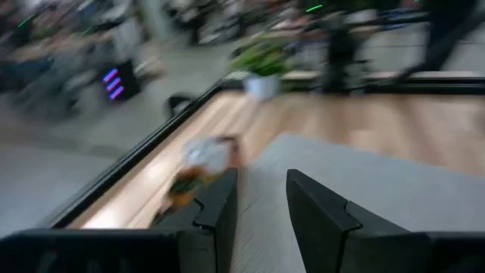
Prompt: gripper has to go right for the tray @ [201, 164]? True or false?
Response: False.

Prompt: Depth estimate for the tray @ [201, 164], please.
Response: 36.3 centimeters.

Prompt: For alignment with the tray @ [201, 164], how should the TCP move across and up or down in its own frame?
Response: Left 7.4 centimeters / down 10.4 centimeters.

